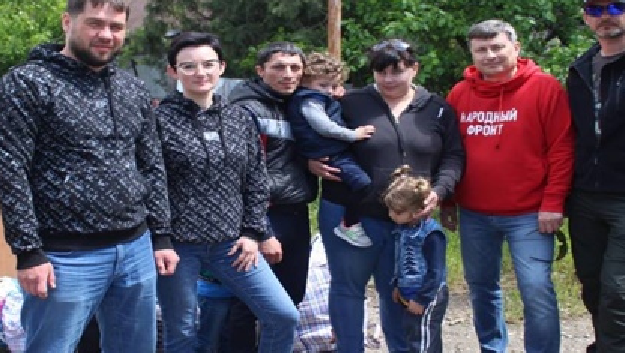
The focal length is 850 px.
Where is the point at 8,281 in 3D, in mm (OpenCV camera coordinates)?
(-1730, 598, 4744)

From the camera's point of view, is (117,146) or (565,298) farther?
(565,298)

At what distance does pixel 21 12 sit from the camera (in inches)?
526

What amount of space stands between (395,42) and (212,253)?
130 centimetres

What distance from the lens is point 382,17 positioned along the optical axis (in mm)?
8153

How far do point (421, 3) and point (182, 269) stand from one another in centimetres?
477

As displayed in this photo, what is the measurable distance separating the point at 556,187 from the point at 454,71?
176 inches

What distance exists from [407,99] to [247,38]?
551cm

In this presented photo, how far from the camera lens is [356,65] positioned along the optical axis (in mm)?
7894

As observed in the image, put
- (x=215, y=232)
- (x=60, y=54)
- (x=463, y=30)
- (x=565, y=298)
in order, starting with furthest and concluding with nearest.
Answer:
1. (x=463, y=30)
2. (x=565, y=298)
3. (x=215, y=232)
4. (x=60, y=54)

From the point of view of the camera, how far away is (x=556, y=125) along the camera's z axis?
377 centimetres

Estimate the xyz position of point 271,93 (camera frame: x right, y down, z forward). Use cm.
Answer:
(-19, -39, 396)

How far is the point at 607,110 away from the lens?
3.54 meters

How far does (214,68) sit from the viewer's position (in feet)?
11.3

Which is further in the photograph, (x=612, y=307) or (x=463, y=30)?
(x=463, y=30)

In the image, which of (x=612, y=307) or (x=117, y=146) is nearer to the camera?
(x=117, y=146)

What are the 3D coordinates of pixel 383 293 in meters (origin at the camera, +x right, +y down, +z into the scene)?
(0.35, 0.57, 4.12)

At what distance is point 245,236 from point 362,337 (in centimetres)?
102

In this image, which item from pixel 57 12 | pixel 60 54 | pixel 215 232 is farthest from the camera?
pixel 57 12

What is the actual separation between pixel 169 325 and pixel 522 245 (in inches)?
63.3

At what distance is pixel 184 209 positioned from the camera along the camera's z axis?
11.3ft

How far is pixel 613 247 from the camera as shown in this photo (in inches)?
140

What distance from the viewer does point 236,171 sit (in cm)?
353
